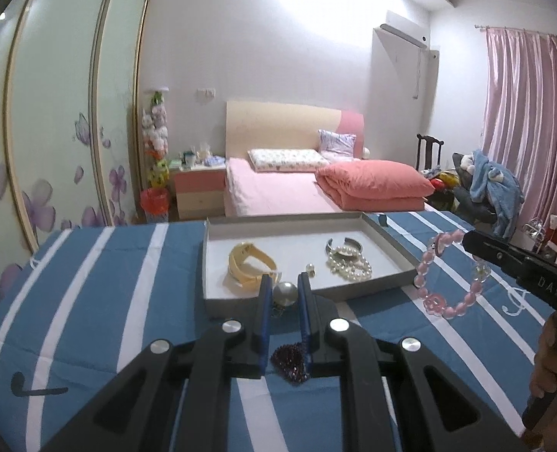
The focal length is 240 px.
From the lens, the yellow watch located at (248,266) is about 35.4cm away.
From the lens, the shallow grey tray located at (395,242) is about 38.9cm away.
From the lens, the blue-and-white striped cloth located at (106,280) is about 28.6cm away.
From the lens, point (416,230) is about 50.7cm away.
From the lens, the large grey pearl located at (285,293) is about 11.1cm away.
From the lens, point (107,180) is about 127.6cm away.
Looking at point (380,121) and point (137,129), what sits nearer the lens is point (137,129).
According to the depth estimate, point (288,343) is 23.8cm from the camera.
